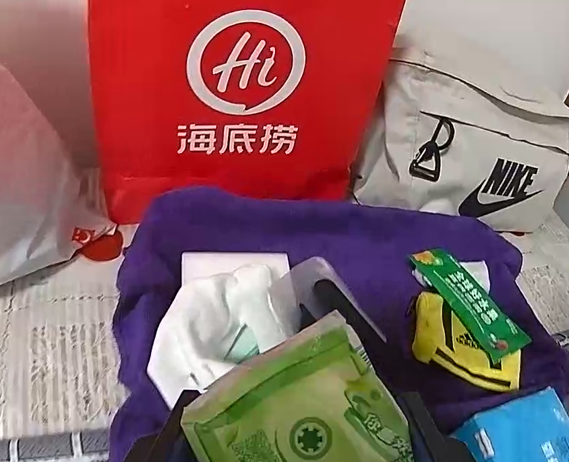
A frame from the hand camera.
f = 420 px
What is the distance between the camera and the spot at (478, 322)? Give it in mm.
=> ~311 millimetres
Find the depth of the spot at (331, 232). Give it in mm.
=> ~383 millimetres
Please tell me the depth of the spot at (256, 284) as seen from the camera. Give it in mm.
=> ~269 millimetres
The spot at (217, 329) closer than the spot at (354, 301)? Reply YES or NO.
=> YES
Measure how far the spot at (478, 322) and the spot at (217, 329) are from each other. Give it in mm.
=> ~214 millimetres
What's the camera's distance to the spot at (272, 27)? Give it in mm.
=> ~271 millimetres
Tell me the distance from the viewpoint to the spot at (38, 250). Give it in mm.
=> ~281 millimetres
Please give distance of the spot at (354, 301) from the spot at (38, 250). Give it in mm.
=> ~258 millimetres
